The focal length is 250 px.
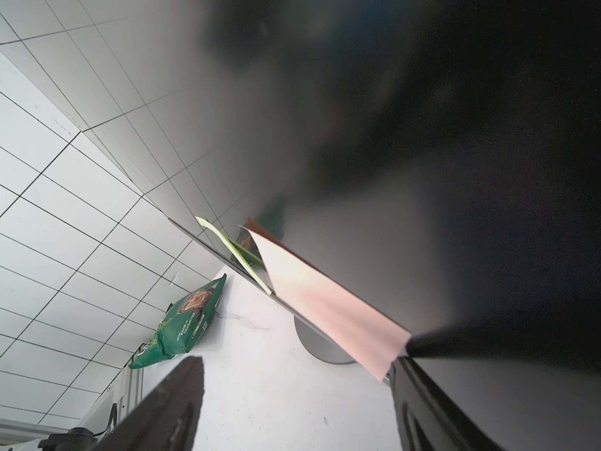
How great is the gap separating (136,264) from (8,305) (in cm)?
25.9

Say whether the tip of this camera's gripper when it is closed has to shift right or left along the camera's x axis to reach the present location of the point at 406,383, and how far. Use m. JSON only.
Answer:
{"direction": "right", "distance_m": 0.038}

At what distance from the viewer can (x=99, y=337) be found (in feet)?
2.262

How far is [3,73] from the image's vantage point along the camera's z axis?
476mm

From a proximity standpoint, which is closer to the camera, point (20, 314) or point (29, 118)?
point (29, 118)

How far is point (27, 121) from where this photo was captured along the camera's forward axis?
0.507 m

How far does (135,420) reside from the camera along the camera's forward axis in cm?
6.2

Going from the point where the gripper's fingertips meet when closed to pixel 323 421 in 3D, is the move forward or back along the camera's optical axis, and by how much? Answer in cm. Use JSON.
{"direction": "forward", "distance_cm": 23.4}

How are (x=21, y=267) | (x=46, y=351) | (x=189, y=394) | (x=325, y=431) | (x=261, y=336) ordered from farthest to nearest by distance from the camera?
(x=46, y=351) → (x=21, y=267) → (x=261, y=336) → (x=325, y=431) → (x=189, y=394)

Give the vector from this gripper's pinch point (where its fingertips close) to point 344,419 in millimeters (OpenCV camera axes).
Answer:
(55, 176, 221)

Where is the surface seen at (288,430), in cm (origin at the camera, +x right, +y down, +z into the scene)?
(-1.7, 26.5, 35.0)

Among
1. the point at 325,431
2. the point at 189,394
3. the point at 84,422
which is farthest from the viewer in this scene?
the point at 84,422

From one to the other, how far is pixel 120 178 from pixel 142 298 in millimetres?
320

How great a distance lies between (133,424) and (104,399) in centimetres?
91.6

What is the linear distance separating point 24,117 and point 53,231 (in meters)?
0.229

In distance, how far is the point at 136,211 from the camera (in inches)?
25.57

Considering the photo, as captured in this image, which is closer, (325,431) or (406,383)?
(406,383)

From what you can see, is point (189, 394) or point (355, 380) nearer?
point (189, 394)

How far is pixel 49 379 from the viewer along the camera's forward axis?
2.151 ft

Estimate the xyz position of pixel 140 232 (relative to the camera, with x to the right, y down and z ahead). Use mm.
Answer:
(-426, 17, 668)

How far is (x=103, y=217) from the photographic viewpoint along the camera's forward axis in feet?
2.021

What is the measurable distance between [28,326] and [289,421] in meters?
0.687

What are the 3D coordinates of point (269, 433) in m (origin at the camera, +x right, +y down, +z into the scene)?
(-0.044, 0.280, 0.363)

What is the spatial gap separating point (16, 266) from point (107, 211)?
0.210 meters

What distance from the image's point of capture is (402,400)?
0.306 feet

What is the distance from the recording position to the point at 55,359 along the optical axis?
2.131 feet

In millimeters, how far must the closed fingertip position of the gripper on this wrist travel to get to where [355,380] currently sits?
286
